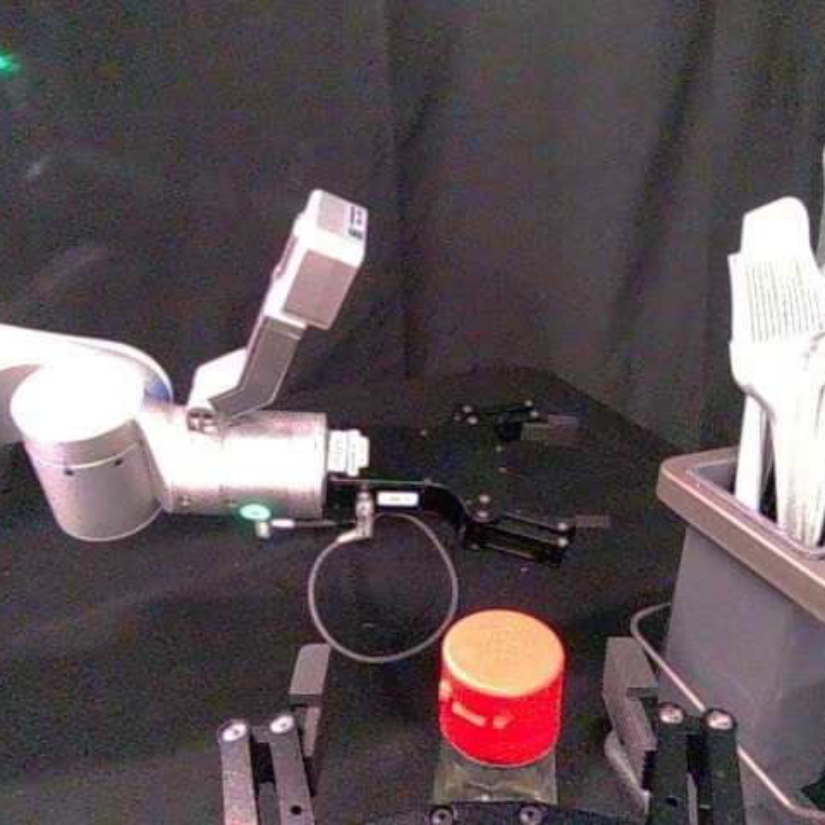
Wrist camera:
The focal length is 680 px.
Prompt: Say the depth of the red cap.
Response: around 16 cm

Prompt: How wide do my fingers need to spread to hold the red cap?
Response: around 3 cm

